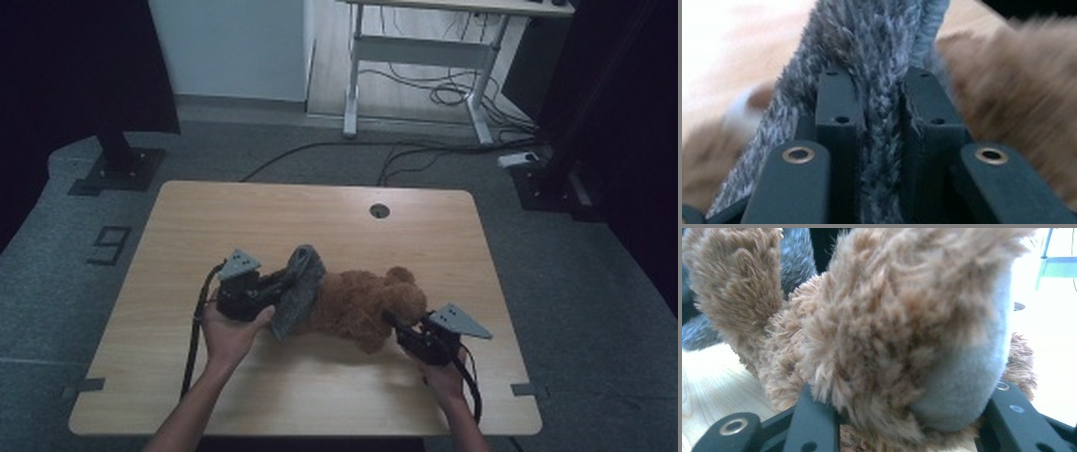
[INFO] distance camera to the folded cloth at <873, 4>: 102 millimeters
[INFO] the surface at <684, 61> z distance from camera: 309 millimeters
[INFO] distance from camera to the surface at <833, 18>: 106 millimeters
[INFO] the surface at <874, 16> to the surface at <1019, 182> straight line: 55 millimeters
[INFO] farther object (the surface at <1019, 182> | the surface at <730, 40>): the surface at <730, 40>
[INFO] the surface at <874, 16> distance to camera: 102 millimeters
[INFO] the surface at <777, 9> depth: 401 millimeters
